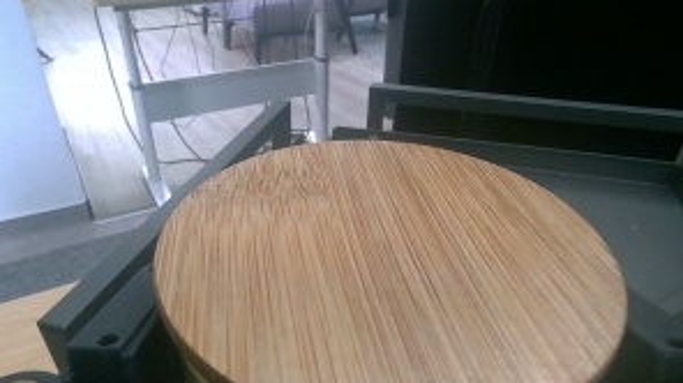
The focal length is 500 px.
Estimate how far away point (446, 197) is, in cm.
8.5
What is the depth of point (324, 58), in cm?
195.7
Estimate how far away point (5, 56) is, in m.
1.531
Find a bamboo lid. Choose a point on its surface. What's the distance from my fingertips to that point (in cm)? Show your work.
Where the fingertips would meet: pixel (365, 288), depth ≈ 11.4 cm
Bamboo lid: pixel (388, 289), depth ≈ 6.8 cm
Ahead = object depth - fingertip depth = 6.8 - 11.4 = -4.6 cm
Right of the fingertips ≈ -0.1 cm
Down from the fingertips ≈ -0.3 cm
Straight-line distance = √(ahead² + right² + down²) = √((-4.6)² + (-0.1)² + (-0.3)²) = 4.6 cm
